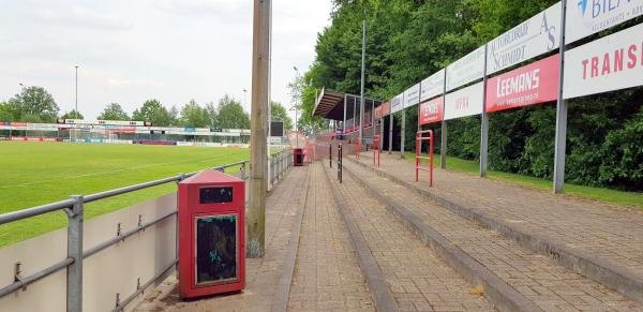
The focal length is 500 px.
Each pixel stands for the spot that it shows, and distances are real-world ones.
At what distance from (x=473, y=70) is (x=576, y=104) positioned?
9.83 feet

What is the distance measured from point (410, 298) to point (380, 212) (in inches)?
199

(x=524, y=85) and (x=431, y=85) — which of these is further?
(x=431, y=85)

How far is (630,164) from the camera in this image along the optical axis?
1277 cm

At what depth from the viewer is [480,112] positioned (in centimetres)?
1376

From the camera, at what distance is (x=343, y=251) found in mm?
6738

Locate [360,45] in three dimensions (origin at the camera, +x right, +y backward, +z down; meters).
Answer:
(3.55, -45.25, -10.01)

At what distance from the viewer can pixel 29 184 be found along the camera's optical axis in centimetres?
1515

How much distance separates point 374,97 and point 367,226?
1355 inches

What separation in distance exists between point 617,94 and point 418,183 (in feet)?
21.5

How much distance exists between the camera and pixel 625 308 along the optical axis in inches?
139

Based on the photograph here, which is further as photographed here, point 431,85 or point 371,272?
point 431,85

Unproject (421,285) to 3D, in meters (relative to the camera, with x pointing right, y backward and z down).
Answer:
(0.94, -4.68, 1.22)

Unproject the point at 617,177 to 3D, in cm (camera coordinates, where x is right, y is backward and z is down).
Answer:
(814, -1370, 59)

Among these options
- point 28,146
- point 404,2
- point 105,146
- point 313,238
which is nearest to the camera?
point 313,238

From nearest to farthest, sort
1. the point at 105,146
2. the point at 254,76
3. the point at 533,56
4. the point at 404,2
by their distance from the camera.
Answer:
1. the point at 254,76
2. the point at 533,56
3. the point at 404,2
4. the point at 105,146

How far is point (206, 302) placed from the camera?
14.8 feet

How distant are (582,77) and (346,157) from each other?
2116 cm

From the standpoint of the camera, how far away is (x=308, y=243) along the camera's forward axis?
7277mm

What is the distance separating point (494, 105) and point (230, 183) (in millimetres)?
9944

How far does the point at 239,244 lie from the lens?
472 centimetres

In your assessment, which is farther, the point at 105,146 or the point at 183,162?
the point at 105,146

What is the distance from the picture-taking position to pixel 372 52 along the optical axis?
44375 mm
